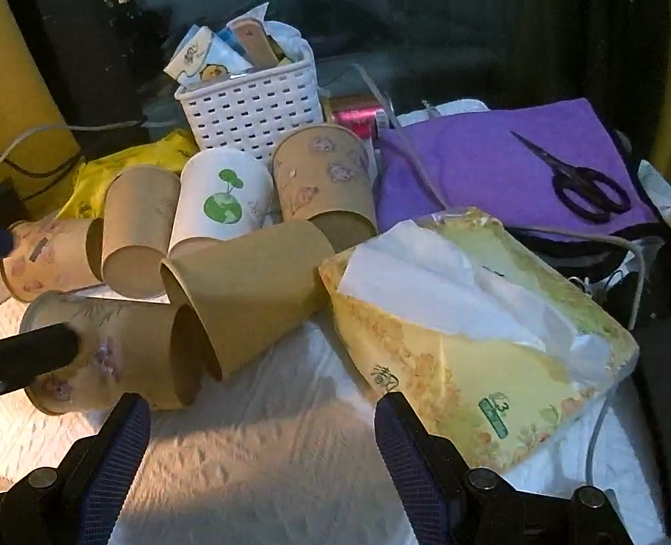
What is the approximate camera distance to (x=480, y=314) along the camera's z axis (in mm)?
133

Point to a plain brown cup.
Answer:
[249,289]

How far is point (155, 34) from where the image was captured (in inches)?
13.16

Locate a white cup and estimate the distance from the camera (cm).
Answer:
(222, 201), 23.7 cm

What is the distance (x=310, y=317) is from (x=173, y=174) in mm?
158

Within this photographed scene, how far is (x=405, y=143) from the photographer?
0.28m

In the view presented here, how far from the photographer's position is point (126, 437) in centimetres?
8.4

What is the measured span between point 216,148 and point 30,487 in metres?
0.25

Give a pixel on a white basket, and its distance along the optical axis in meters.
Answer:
(252, 109), 0.260 meters

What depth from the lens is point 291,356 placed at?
21.0 centimetres

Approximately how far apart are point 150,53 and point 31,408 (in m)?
0.35

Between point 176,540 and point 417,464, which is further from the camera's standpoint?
point 176,540

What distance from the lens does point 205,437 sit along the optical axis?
17.8cm

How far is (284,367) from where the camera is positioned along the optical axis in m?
0.20

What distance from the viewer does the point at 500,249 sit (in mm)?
178

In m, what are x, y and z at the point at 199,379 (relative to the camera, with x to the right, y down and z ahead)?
(-0.071, 0.057, 0.197)

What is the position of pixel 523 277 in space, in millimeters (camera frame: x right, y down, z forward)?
(86, 1, 169)

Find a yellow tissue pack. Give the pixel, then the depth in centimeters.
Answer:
(477, 335), 13.0 centimeters

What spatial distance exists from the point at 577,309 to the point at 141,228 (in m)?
0.25

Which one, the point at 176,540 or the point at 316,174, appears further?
the point at 316,174

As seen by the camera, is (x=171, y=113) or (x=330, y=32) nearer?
(x=171, y=113)
